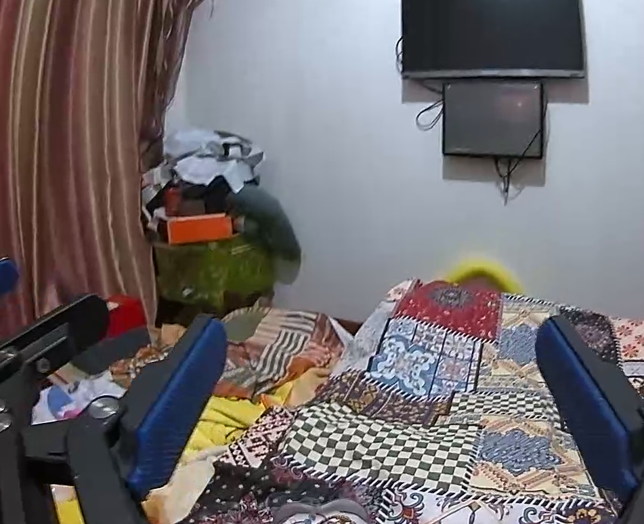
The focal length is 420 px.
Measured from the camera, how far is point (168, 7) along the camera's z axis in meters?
1.885

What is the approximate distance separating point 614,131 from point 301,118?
1366mm

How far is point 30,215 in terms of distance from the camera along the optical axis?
4.867 feet

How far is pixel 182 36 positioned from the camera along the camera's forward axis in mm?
2045

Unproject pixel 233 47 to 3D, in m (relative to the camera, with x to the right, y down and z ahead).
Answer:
(-0.500, -1.118, 1.990)

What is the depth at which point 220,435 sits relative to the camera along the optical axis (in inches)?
25.49

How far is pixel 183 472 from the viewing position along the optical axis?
0.520 meters

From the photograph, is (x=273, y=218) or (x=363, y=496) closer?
(x=363, y=496)

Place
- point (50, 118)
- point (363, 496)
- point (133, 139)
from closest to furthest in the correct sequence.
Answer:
point (363, 496)
point (50, 118)
point (133, 139)

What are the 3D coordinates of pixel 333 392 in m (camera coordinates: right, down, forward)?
(0.016, 0.234, 0.730)

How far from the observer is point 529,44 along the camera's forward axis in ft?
4.088

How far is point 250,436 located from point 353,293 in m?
1.416

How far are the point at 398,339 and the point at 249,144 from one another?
51.20 inches

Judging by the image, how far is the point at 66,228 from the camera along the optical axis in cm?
164.6

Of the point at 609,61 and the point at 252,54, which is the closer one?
the point at 609,61

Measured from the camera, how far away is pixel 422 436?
54.9 centimetres

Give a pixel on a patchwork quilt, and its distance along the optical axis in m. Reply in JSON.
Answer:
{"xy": [459, 413], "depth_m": 0.653}

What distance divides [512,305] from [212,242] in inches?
48.55
